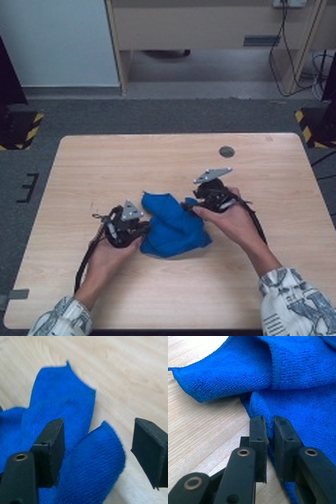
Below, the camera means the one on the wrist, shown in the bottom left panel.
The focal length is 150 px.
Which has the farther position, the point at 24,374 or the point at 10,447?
the point at 24,374

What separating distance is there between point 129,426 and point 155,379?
0.083 metres

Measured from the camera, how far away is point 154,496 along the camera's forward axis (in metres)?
0.138

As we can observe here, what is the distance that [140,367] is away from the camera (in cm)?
21.9

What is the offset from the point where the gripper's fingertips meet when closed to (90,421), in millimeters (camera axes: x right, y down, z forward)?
(-4, -4, 60)

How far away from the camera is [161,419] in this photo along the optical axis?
6.89 inches

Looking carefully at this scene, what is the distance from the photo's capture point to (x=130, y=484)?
0.472 feet

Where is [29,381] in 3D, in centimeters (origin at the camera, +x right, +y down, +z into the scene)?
(-7.8, -5.6, 22.1)

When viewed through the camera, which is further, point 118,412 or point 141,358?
point 141,358

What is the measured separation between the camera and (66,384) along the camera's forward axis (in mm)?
202

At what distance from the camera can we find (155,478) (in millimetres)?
74

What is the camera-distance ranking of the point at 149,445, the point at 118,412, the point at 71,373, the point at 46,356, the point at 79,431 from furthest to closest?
the point at 46,356
the point at 71,373
the point at 118,412
the point at 79,431
the point at 149,445

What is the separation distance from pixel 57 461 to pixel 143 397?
0.501 ft

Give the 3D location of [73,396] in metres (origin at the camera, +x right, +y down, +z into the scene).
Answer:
(-0.012, -0.028, 0.185)

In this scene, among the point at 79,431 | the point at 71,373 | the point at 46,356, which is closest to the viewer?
the point at 79,431

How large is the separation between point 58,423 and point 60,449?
16mm

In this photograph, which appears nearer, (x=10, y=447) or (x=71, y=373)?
(x=10, y=447)

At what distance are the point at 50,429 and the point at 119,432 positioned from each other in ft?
0.347

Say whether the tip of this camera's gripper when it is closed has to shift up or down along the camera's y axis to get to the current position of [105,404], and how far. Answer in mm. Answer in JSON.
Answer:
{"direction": "up", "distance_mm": 26}

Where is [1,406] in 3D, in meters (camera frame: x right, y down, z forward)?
(-0.109, -0.018, 0.202)

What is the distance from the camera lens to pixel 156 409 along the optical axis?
7.16 inches

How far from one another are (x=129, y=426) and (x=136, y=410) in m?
0.025

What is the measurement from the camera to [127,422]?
0.177 m

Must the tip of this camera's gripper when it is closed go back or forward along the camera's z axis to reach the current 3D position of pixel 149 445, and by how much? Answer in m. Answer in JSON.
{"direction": "back", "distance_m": 0.033}

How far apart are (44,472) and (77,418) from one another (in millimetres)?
103

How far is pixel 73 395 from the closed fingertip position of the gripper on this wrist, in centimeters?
8.7

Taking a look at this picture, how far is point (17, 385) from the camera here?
218mm
